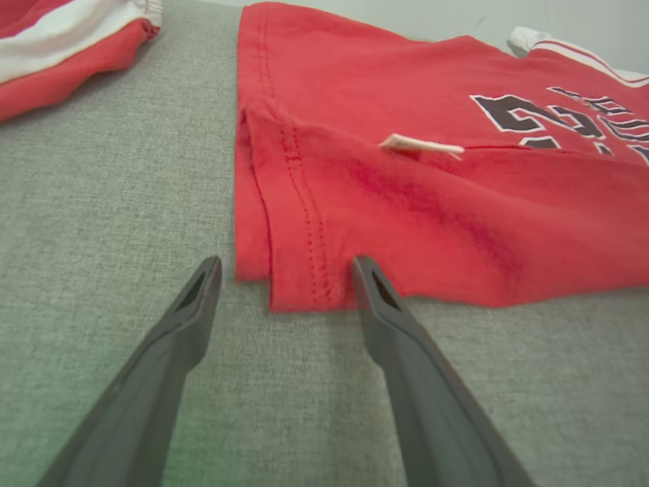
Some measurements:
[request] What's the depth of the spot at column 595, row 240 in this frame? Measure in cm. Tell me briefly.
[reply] Roughly 13.5 cm from the viewpoint.
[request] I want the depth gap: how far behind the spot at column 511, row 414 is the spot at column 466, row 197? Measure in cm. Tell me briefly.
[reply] 2.6 cm, approximately.
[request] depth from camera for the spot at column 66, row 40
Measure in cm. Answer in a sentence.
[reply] The spot at column 66, row 40 sits about 12.8 cm away.
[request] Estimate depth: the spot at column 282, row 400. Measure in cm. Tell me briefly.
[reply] Looks like 8.8 cm.
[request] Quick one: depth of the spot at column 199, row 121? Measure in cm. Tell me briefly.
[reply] 13.9 cm.
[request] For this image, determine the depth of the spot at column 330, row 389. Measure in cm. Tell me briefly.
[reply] 9.2 cm, roughly.
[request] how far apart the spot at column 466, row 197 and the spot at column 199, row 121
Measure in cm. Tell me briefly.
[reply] About 11.2 cm.
